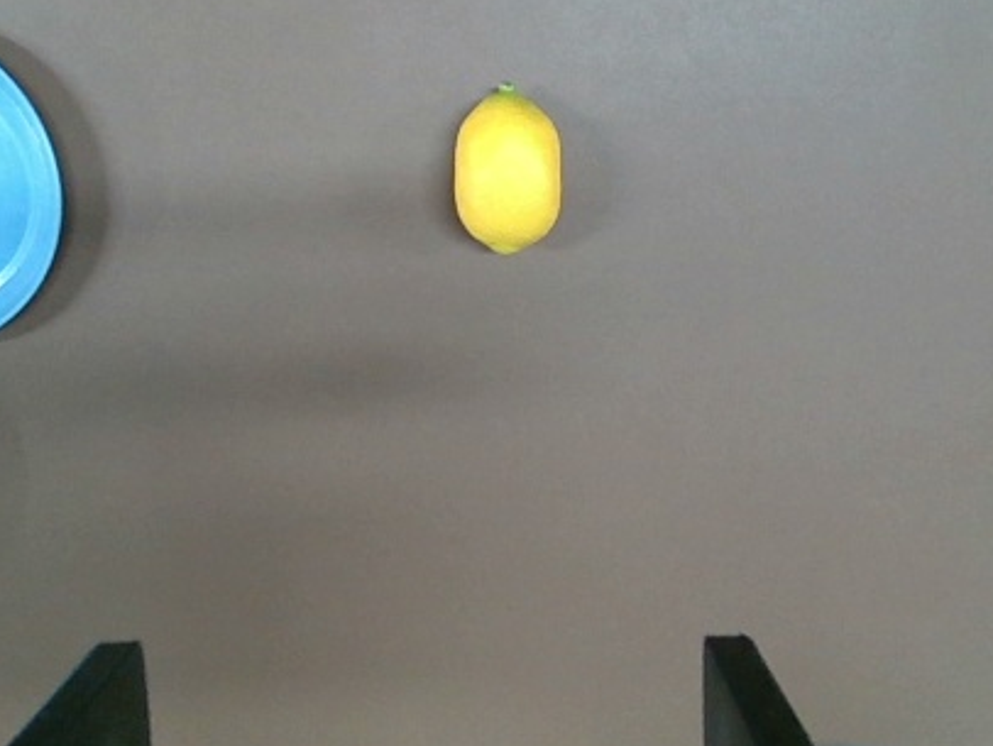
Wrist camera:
camera image wise should i go up or down to be aiming at the lemon @ [509, 143] That's a move up.
Should the jaws be shifted right to match up with the lemon @ [509, 143]? (yes/no) Yes
Guess how far the lemon @ [509, 143] is from the lens. It's about 0.492 metres away.
